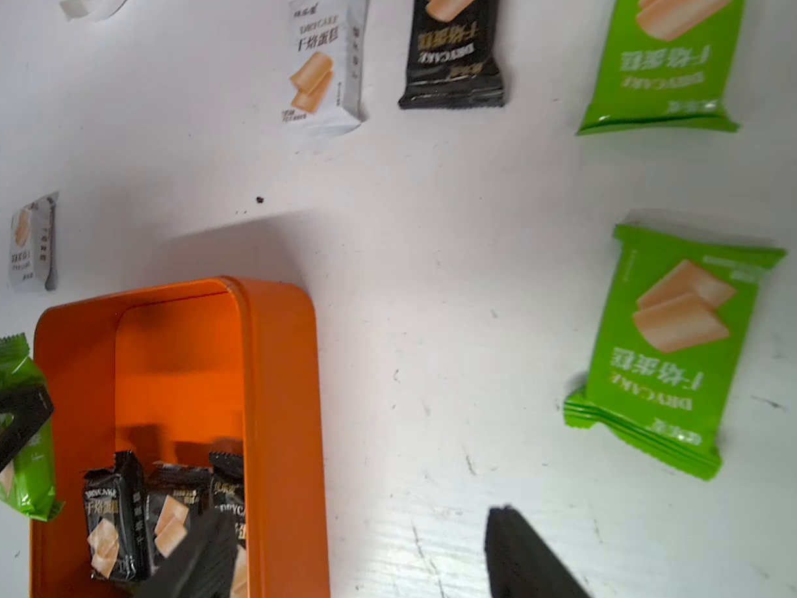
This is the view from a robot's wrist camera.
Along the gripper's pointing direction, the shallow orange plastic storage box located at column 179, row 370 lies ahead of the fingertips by 0.180m.
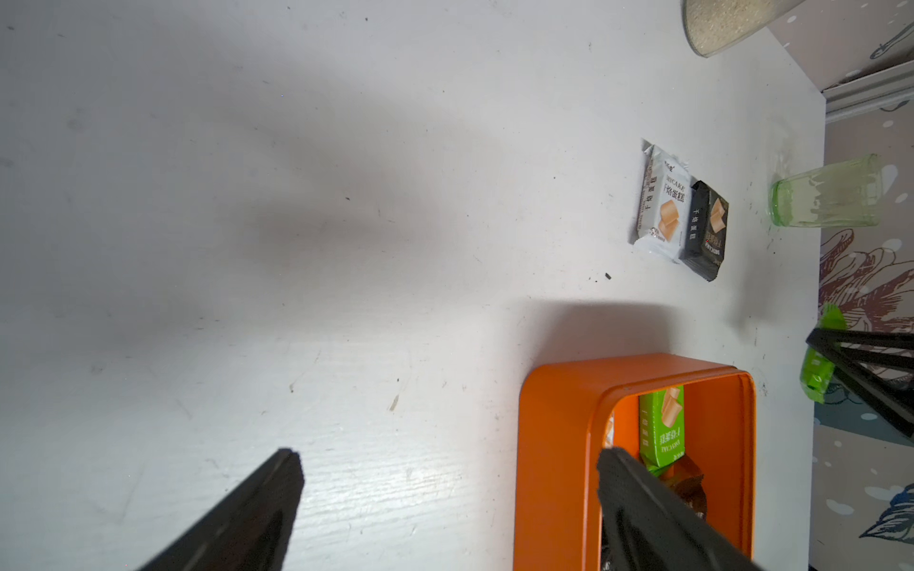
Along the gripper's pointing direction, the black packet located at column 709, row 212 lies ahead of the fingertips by 0.234m.
